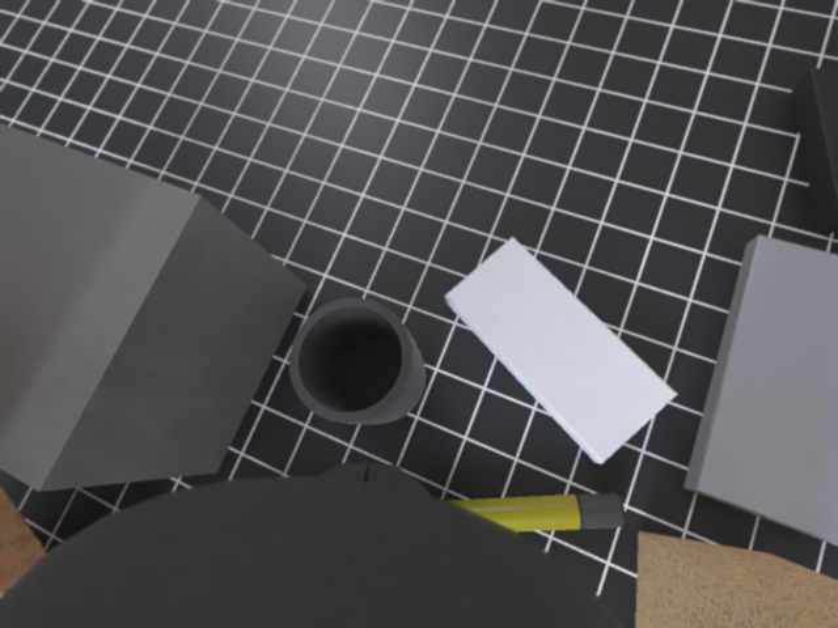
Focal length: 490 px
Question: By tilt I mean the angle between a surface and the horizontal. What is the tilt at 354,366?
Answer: About 0 degrees

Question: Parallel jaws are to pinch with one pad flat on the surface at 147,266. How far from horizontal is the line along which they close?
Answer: About 90 degrees

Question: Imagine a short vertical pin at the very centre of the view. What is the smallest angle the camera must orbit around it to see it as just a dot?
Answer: About 17 degrees

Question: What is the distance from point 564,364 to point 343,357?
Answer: About 7.4 centimeters

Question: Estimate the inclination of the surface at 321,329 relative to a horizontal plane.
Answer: About 89 degrees

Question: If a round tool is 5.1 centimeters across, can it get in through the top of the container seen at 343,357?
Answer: Nope

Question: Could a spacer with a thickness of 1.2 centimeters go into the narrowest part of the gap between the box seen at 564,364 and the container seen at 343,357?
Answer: Yep

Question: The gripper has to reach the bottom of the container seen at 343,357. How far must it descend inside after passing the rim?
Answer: About 3.7 centimeters

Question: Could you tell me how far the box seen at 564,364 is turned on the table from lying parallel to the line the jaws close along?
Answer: About 48 degrees

